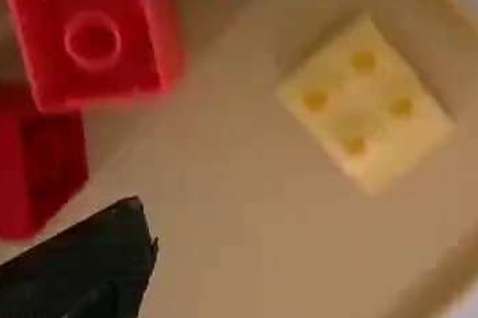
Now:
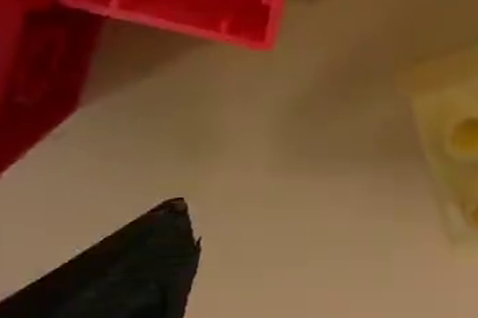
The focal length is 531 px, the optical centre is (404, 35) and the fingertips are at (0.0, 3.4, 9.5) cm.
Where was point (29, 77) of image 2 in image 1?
[40, 162]
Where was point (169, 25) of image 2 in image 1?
[104, 100]
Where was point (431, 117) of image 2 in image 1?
[291, 99]
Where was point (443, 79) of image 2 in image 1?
[292, 73]
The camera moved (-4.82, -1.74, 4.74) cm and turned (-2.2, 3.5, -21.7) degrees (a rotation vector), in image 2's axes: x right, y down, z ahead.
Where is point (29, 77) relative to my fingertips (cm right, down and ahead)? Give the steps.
In image 1: (40, 162)
Lens distortion: small
Corrected for the turn = (40, 162) rotated by (2.2, -3.5, 21.7) degrees = (-27, -9)
Shift in y = -9 - 77 = -86 px
Pixels from centre = -9 - 35 = -44 px
Depth = (focal length * move down - pixels from centre * move ahead) / shift = (531 * (-1.74) - (-44) * 4.74) / (-86) = (-923.94 - (-208.56)) / (-86) = -715.38 / (-86) = 8.3 cm
Right of the camera = (x - centre x) * depth / focal length = (29 - 404) * 8.3 / 531 = -5.9 cm
Down from the camera = (y - centre y) * depth / focal length = (77 - 35) * 8.3 / 531 = 0.7 cm
From the fingertips = (right, down, depth) - fingertips = (-5.9, 0.7, 8.3) - (0.0, 3.4, 9.5) = (-5.9, -2.7, -1.2) cm
If I closed now, would that point be between the fingertips? no
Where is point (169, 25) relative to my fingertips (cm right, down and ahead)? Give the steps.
In image 1: (104, 100)
Lens distortion: small
Corrected for the turn = (104, 100) rotated by (2.2, -3.5, 21.7) degrees = (61, -44)
Shift in x = 61 - 169 = -108 px
Pixels from centre = 61 - 404 = -343 px
Depth = (focal length * move right - pixels from centre * move ahead) / shift = (531 * (-4.82) - (-343) * 4.74) / (-108) = (-2559.42 - (-1625.82)) / (-108) = -933.6 / (-108) = 8.6 cm
Right of the camera = (x - centre x) * depth / focal length = (169 - 404) * 8.6 / 531 = -3.8 cm
Down from the camera = (y - centre y) * depth / focal length = (25 - 35) * 8.6 / 531 = -0.2 cm
From the fingertips = (right, down, depth) - fingertips = (-3.8, -0.2, 8.6) - (0.0, 3.4, 9.5) = (-3.8, -3.6, -0.9) cm
If I closed now, would that point be between the fingertips? no
